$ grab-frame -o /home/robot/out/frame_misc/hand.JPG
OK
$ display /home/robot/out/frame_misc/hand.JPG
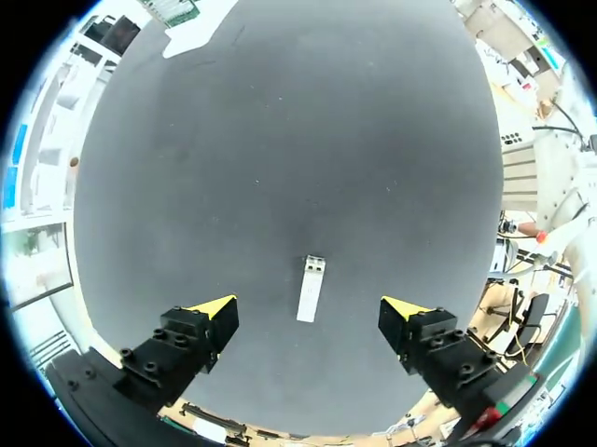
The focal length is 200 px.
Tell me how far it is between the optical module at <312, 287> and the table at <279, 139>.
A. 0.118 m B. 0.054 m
A
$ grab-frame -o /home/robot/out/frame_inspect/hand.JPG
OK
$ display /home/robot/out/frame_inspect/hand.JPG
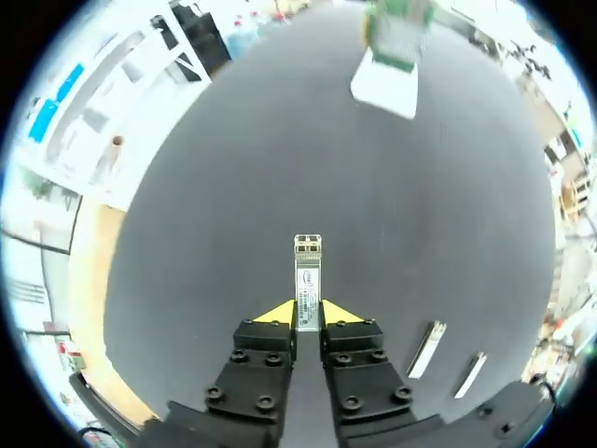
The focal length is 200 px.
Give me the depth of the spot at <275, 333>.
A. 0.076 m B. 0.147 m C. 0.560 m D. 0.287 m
A
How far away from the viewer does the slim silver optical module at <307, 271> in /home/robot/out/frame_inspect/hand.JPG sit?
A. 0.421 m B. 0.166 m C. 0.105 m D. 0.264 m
C
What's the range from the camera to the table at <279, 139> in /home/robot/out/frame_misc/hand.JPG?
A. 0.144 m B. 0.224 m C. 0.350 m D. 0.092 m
A
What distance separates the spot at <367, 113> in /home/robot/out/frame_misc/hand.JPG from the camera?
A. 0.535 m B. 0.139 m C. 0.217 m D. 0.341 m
B
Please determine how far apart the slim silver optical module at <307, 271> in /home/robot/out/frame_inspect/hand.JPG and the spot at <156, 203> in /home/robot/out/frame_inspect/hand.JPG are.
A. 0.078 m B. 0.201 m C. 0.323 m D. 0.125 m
B
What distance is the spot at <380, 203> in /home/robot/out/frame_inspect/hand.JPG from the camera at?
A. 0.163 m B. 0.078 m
A
